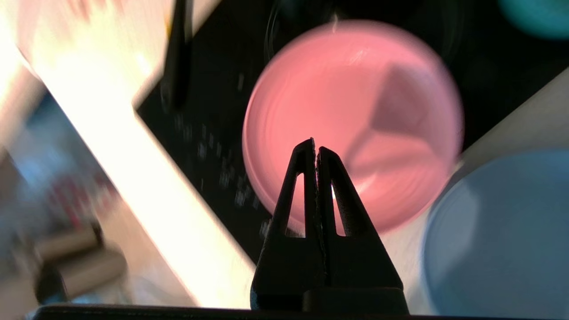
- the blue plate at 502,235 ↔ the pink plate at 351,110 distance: 178 millimeters
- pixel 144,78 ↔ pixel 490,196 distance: 409 millimeters
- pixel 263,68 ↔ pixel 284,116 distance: 63 millimeters
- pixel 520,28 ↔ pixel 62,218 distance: 2111 millimeters
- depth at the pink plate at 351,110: 287 millimeters
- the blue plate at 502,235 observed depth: 256 millimeters
